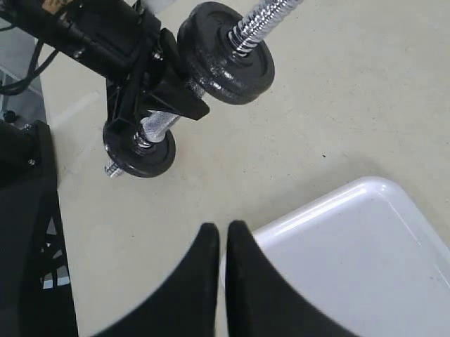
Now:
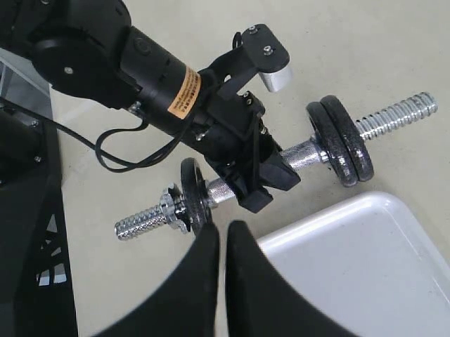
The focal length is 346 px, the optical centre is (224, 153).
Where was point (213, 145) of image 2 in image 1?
moved
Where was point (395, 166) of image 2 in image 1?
[391, 150]
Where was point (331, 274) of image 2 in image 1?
[328, 264]
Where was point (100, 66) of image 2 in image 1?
moved
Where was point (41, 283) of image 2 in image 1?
[44, 287]
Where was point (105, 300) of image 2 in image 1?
[105, 300]
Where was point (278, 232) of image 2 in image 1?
[273, 223]
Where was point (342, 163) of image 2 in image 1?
moved
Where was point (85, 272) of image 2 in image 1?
[84, 273]
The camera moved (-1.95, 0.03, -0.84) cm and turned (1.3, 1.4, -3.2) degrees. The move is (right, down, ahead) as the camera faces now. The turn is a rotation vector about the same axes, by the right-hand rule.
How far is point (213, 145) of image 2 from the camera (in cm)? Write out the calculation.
Match in image 1: it moved, so can't triangulate
Depth: about 28.7 cm
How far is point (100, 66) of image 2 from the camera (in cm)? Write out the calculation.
Match in image 1: it moved, so can't triangulate
Depth: about 22.7 cm
